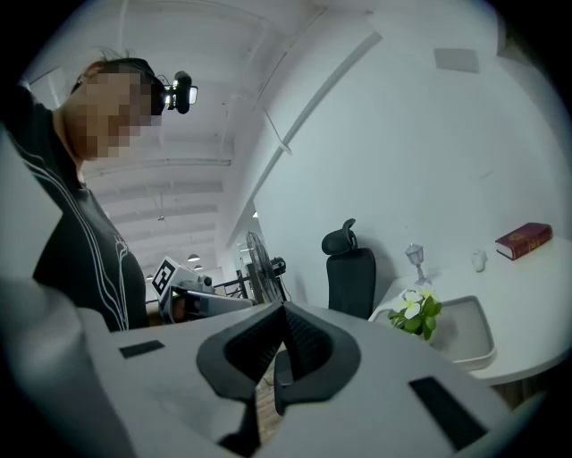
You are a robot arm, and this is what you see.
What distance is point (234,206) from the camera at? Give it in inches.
102.0 inches.

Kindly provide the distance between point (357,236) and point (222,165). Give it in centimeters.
271.3 centimeters.

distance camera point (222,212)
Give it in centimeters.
366.4 centimeters.

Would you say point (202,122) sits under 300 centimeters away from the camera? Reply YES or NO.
YES.

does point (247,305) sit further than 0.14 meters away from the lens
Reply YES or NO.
YES.

